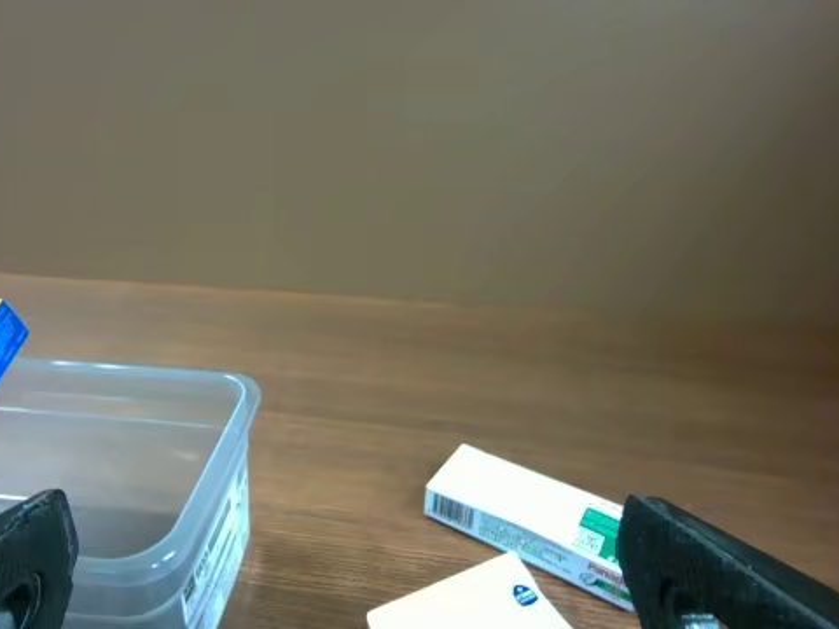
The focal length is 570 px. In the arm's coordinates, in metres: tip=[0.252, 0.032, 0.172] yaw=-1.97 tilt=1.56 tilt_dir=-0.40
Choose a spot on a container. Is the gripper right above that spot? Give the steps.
Container: pixel (119, 434)
Going straight down, the gripper lands: below the image
Offset right in the image ≈ -0.136 m
Offset up in the image ≈ 0.183 m
Image right, in the arm's axes = (cos(yaw), sin(yaw)) = (cos(-1.97), sin(-1.97)) = (-0.389, -0.921)
Image up, in the arm's axes = (-sin(yaw), cos(yaw)) = (0.921, -0.389)
Move = offset right × image right + offset up × image up = -0.136 × (-0.389, -0.921) + 0.183 × (0.921, -0.389) = (0.221, 0.054) m
Target = tip + move = (0.252, 0.032) + (0.221, 0.054) = (0.473, 0.086) m
Length of the move = √(0.221² + 0.054²) = 0.228 m
Lined up (within 0.02 m)? 0.228 ≥ 0.02, so no
